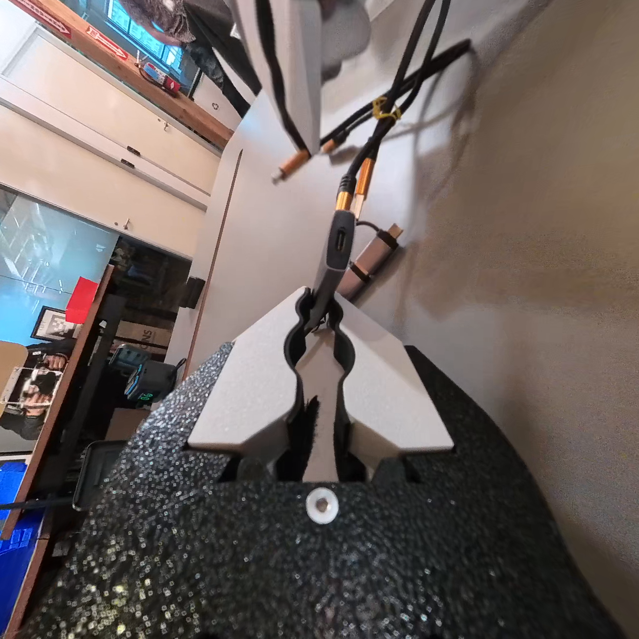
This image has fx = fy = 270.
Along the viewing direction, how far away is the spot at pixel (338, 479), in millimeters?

149

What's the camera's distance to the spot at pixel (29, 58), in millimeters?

3174

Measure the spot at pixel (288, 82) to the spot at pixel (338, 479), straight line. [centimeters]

22.4

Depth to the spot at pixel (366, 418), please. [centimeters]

7.0

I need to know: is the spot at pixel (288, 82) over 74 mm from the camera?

yep

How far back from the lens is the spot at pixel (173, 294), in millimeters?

3807

